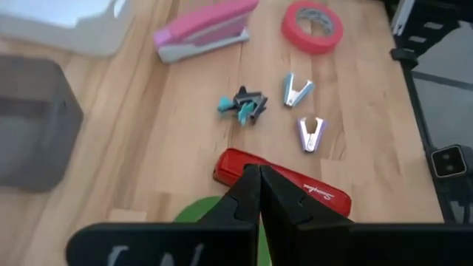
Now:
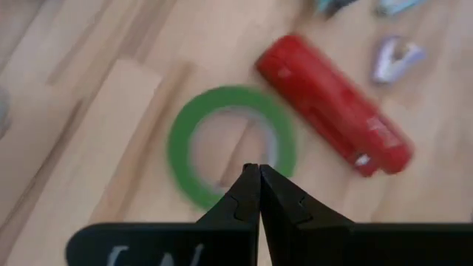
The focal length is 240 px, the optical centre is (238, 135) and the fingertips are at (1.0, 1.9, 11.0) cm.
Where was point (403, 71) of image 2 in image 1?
[320, 138]
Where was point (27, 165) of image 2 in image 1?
out of view
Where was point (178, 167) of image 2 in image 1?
out of view
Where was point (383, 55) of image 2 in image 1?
[303, 131]
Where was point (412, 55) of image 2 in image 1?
[320, 125]
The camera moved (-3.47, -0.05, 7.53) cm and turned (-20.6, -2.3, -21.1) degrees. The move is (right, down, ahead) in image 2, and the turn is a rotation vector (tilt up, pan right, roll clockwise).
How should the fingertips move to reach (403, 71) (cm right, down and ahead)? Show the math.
Match in image 1: (320, 138)
Lens distortion: small
With the camera's turn undone = (320, 138) rotated by (20.6, 2.3, 21.1) degrees = (344, 84)
Parallax in x = 344 − 403 = -59 px
Pixels from centre = 344 − 238 = 106 px
Depth = (focal length × move right − pixels from centre × move ahead) ÷ parallax = (240 × (-3.47) − 106 × 7.53) ÷ (-59) = (-832.8 − 798.18) ÷ (-59) = -1630.98 ÷ (-59) = 27.6 cm
Right of the camera ≈ 19.2 cm
Down from the camera ≈ -7.5 cm
Offset = (right, down, depth) − fingertips = (19.2, -7.5, 27.6) − (1.0, 1.9, 11.0) = (18.2, -9.4, 16.6) cm
Would the fingertips close on that exact spot? no
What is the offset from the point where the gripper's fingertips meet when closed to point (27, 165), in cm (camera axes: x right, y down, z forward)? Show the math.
Match in image 1: out of view, so can't triangulate
Estimated depth ≈ 20.0 cm
Right of the camera ≈ -17.8 cm
Down from the camera ≈ 2.6 cm
Offset = (right, down, depth) − fingertips = (-17.8, 2.6, 20.0) − (1.0, 1.9, 11.0) = (-18.8, 0.7, 9.0) cm
Would the fingertips close on that exact spot? no
